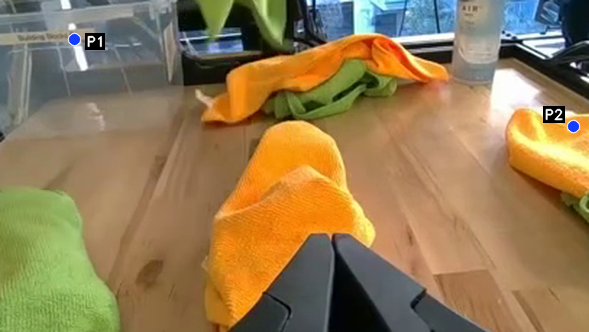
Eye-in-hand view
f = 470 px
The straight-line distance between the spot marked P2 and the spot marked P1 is 537 mm.
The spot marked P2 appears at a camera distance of 468 mm.
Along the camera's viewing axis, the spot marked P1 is 523 mm out.
